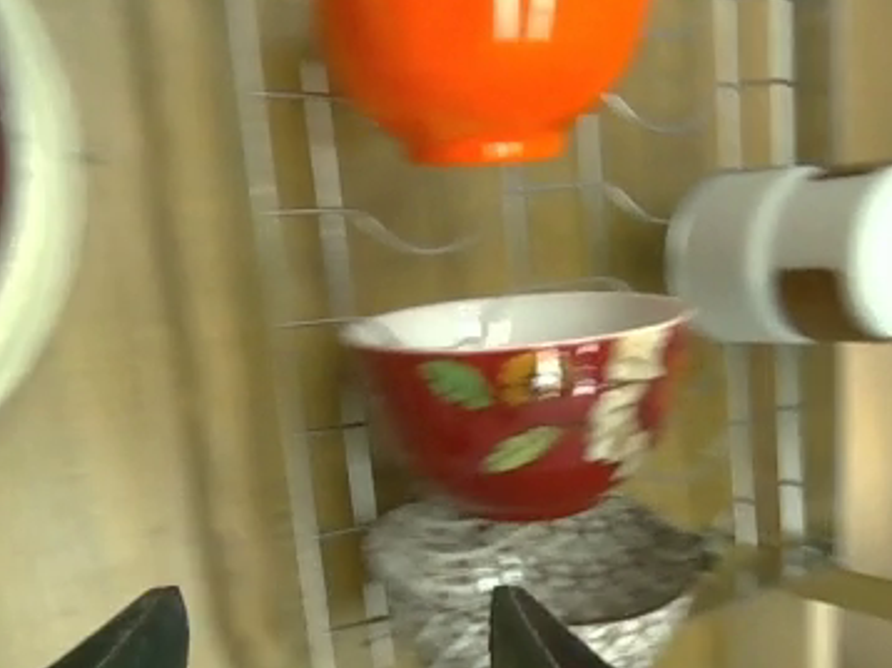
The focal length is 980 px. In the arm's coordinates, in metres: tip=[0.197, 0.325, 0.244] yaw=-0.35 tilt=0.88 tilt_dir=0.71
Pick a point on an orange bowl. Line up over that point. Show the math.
Orange bowl: pixel (477, 46)
Going straight down, the gripper lands at: (21, 465)
Offset right in the image ≈ 0.105 m
Offset up in the image ≈ 0.123 m
Image right, in the arm's axes = (cos(yaw), sin(yaw)) = (cos(-0.35), sin(-0.35)) = (0.939, -0.343)
Image up, in the arm's axes = (-sin(yaw), cos(yaw)) = (0.343, 0.939)
Move = offset right × image right + offset up × image up = 0.105 × (0.939, -0.343) + 0.123 × (0.343, 0.939) = (0.141, 0.079) m
Target = tip + move = (0.197, 0.325) + (0.141, 0.079) = (0.338, 0.404) m
Distance to move = √(0.141² + 0.079²) = 0.162 m
Lined up to begin with (within 0.02 m)? 0.162 ≥ 0.02, so no
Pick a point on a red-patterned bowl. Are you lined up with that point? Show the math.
Red-patterned bowl: pixel (526, 400)
Going straight down, the gripper lands at: (21, 465)
Offset right in the image ≈ 0.115 m
Offset up in the image ≈ 0.024 m
Image right, in the arm's axes = (cos(yaw), sin(yaw)) = (cos(-0.35), sin(-0.35)) = (0.939, -0.343)
Image up, in the arm's axes = (-sin(yaw), cos(yaw)) = (0.343, 0.939)
Move = offset right × image right + offset up × image up = 0.115 × (0.939, -0.343) + 0.024 × (0.343, 0.939) = (0.116, -0.017) m
Target = tip + move = (0.197, 0.325) + (0.116, -0.017) = (0.313, 0.308) m
Distance to move = √(0.116² + (-0.017)²) = 0.117 m
Lined up (within 0.02 m)? 0.117 ≥ 0.02, so no
